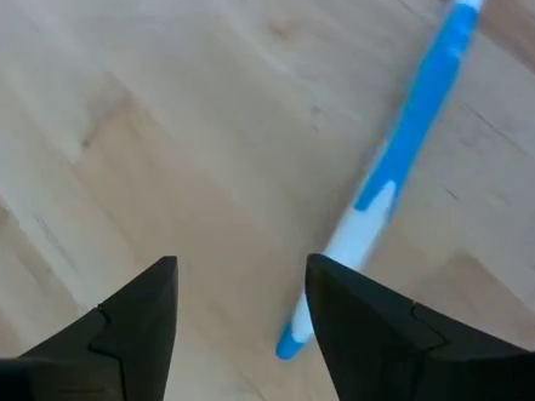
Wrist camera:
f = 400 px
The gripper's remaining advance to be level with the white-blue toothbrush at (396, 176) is 1.5 cm.
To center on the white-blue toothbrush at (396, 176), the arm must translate right.
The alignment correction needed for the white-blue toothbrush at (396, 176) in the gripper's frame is 4.3 cm to the right and 2.4 cm up.
